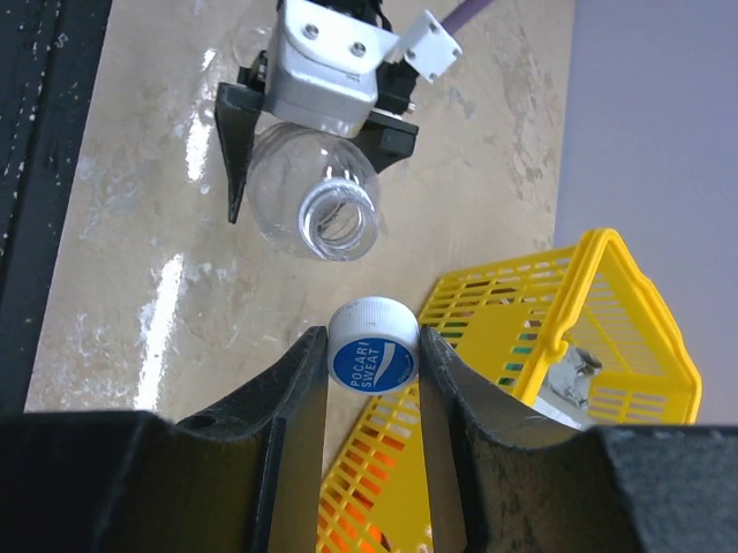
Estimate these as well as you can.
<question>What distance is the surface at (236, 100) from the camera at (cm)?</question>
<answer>22.1 centimeters</answer>
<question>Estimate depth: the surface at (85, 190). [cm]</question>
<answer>39.0 centimeters</answer>
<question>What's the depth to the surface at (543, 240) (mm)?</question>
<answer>785 millimeters</answer>
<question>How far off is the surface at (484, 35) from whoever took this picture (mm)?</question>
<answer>697 millimeters</answer>
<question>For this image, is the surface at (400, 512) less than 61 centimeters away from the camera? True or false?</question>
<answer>true</answer>
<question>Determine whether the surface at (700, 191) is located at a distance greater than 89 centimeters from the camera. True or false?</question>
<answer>false</answer>
